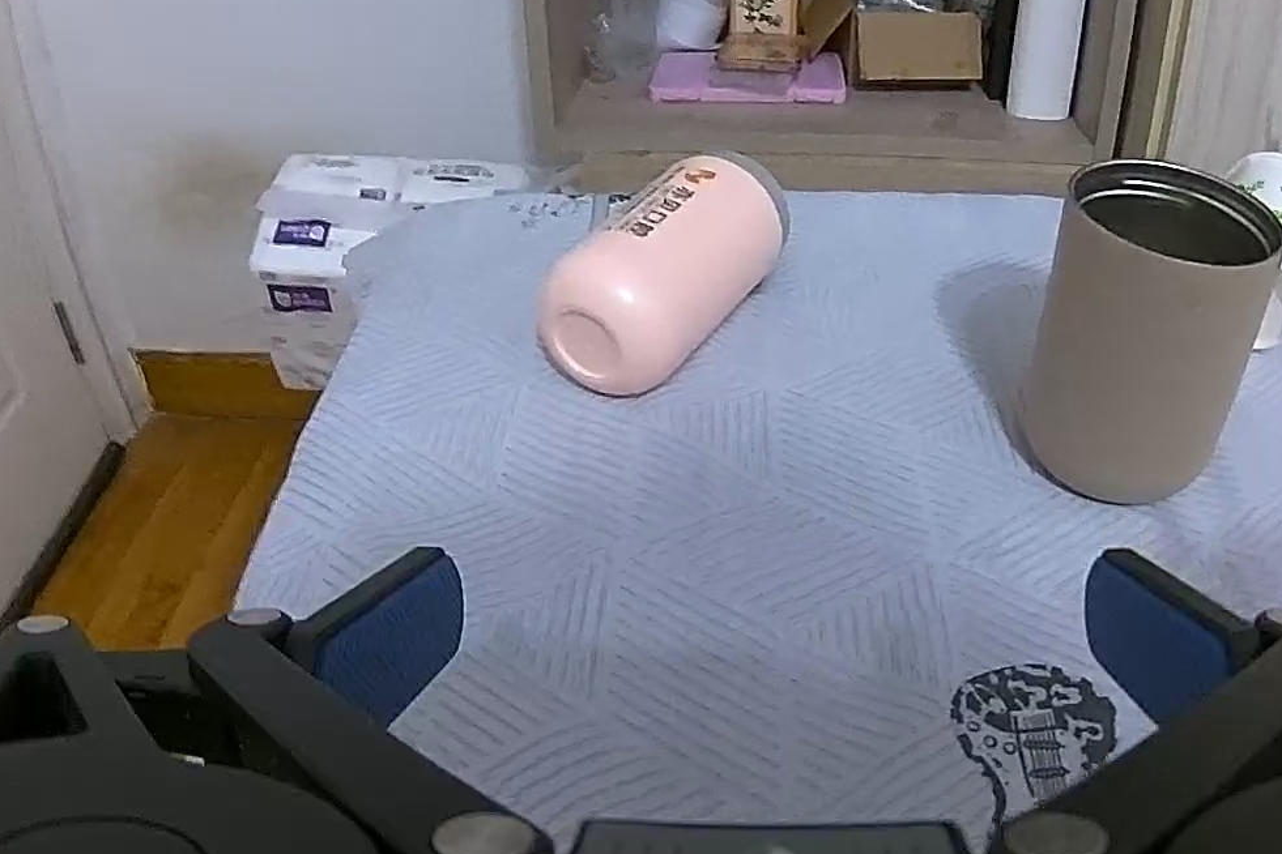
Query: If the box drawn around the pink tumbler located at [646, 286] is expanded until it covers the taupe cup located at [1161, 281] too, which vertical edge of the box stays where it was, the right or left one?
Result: left
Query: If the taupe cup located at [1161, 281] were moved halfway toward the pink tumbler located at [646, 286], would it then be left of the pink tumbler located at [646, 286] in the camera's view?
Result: no
